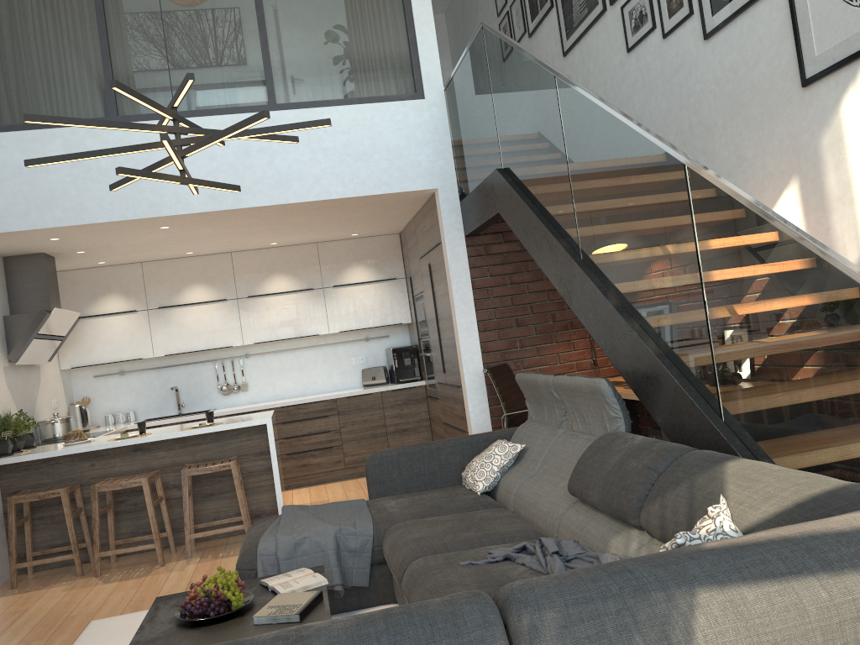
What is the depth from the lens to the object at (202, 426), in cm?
551.0
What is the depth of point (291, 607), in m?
2.696
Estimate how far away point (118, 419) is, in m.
7.390
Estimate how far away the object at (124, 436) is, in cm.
540.5
